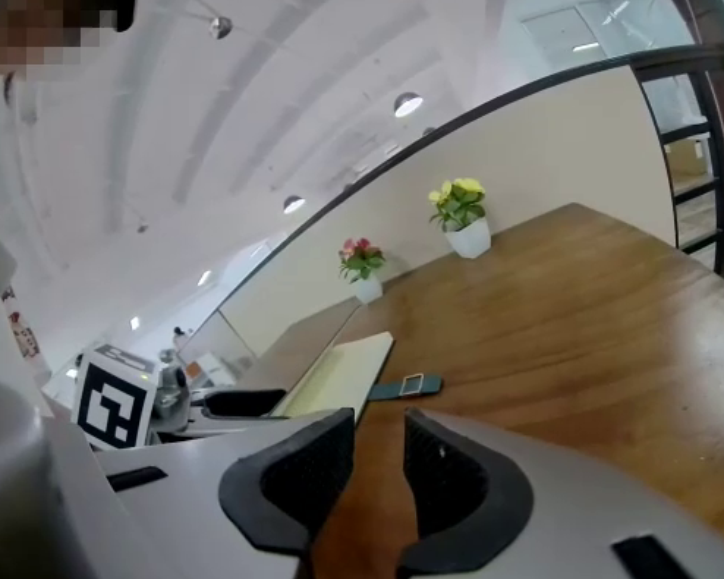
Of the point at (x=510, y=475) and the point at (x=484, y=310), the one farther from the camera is the point at (x=484, y=310).
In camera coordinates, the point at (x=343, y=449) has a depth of 8.8 cm.
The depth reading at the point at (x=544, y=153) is 33.0 cm.
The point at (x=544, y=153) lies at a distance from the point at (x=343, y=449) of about 57.9 cm.
